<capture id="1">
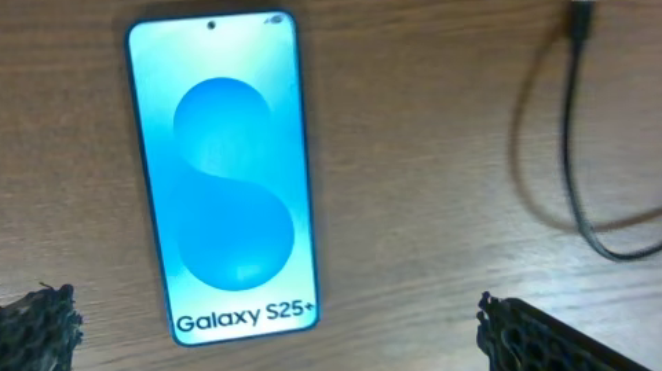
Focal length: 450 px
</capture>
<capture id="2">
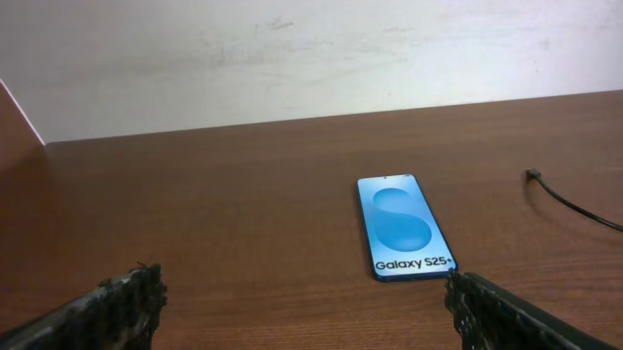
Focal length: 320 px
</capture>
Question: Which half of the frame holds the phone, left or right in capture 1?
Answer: left

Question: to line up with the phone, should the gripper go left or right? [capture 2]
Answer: right

